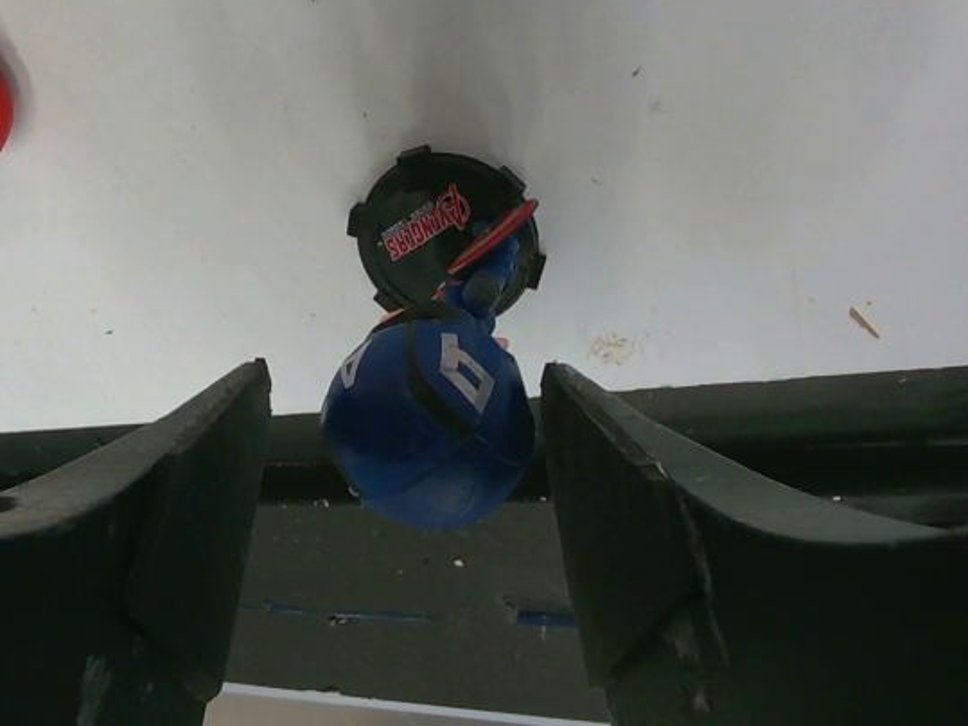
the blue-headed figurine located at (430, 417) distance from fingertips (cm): 2.6
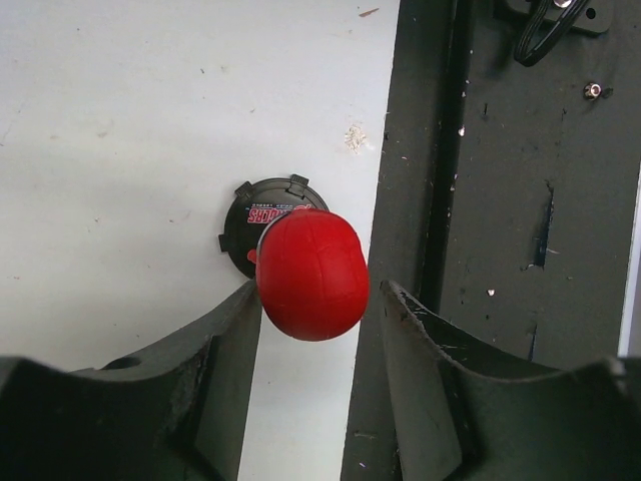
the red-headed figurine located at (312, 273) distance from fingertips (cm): 4.3
